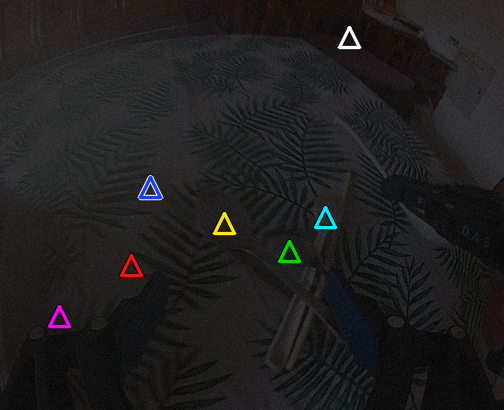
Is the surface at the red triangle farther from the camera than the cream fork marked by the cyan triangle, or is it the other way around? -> The cream fork marked by the cyan triangle
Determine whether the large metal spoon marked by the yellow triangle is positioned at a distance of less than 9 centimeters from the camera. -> Nope
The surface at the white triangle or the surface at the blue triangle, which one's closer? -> The surface at the blue triangle
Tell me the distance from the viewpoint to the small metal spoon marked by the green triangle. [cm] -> Approximately 17.4 centimeters
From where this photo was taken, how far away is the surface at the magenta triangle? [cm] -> Approximately 12.1 centimeters
